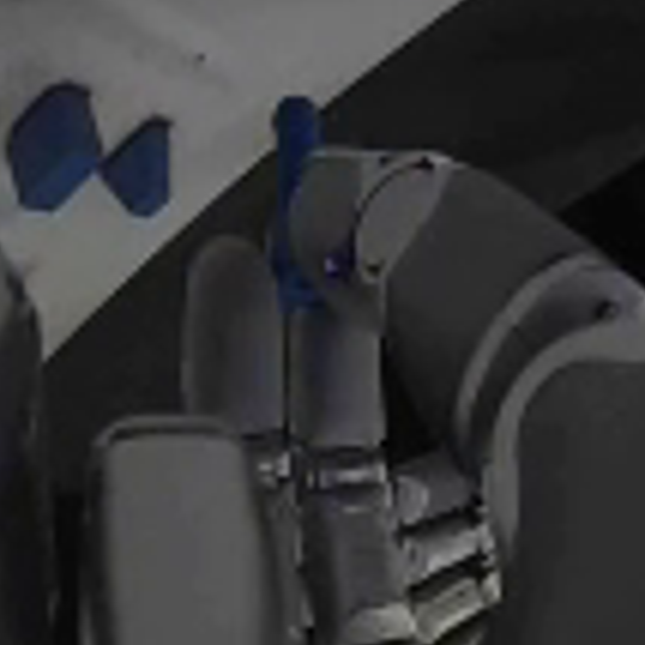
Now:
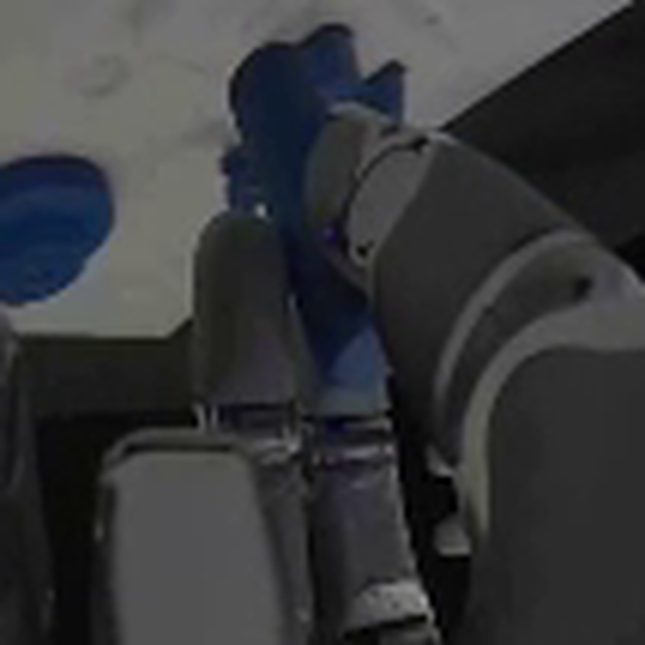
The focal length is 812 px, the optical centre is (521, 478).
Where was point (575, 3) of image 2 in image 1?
[373, 19]
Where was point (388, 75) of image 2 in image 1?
[147, 135]
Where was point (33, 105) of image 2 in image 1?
out of view
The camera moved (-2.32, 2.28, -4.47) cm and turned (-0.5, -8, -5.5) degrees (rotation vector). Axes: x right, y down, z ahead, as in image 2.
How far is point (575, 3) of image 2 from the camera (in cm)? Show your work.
Match in image 1: (373, 19)
Lens distortion: too large to triangulate
Depth ≈ 29.6 cm
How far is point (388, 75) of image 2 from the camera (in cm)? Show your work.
Match in image 1: (147, 135)
Lens distortion: too large to triangulate
Depth ≈ 27.0 cm
